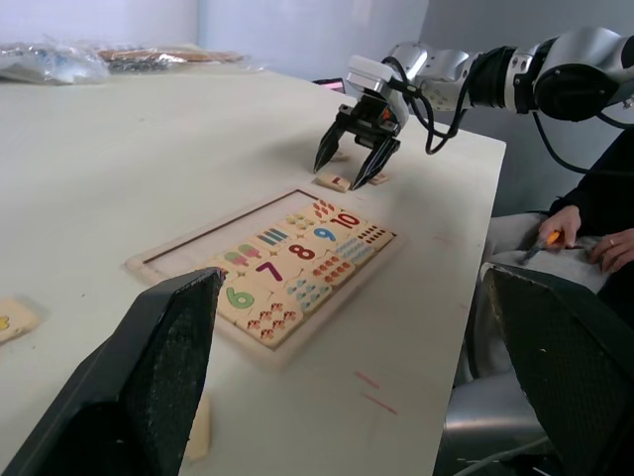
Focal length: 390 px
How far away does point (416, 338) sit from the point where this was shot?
Estimated at 25.2 cm.
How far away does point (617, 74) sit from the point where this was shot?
Estimated at 32.9 cm.
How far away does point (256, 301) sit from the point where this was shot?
Estimated at 24.6 cm.
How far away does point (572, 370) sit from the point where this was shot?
Estimated at 6.9 cm.
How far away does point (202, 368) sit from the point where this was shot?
Estimated at 8.4 cm.
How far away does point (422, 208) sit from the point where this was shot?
Estimated at 42.6 cm.
